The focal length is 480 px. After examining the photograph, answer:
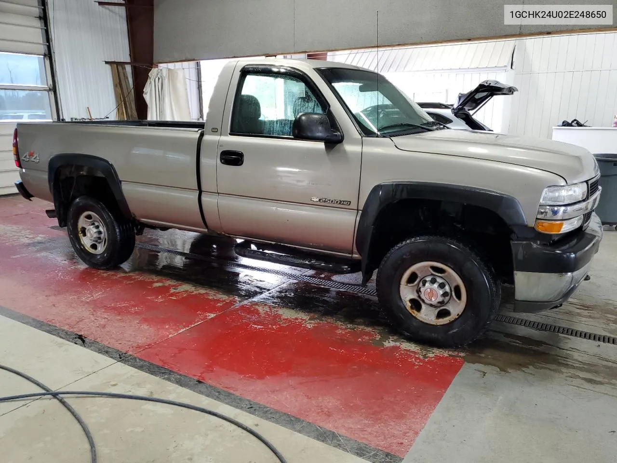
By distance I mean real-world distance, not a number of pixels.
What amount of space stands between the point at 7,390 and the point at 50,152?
2.82 m

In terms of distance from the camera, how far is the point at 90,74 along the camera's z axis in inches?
454

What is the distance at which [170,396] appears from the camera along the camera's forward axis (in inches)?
111

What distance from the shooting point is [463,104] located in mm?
7660

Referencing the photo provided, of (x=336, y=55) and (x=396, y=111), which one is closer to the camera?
(x=396, y=111)

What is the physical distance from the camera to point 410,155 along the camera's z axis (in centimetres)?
322

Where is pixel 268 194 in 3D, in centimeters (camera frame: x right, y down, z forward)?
(-31, -29, 376)

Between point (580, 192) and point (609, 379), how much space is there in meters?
1.19

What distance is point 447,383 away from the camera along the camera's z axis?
2977 mm

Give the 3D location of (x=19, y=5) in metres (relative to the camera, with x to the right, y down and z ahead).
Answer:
(-6.07, -4.75, 10.16)

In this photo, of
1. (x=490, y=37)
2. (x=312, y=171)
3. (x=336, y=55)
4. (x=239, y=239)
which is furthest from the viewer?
(x=336, y=55)

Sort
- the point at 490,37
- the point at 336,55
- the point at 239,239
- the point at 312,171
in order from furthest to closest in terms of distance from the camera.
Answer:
the point at 336,55, the point at 490,37, the point at 239,239, the point at 312,171

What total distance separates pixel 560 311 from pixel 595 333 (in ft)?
1.49

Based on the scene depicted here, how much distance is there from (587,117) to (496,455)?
1397 cm

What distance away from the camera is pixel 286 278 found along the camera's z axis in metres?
4.92

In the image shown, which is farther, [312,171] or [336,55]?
[336,55]

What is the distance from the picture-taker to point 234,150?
3.85 m

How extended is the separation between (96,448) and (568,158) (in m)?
3.09

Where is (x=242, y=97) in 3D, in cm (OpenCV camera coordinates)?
(-54, -109, 392)

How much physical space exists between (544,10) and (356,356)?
6293 millimetres

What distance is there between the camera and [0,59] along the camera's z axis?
10188mm

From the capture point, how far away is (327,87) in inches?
141

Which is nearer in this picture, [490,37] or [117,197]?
[117,197]
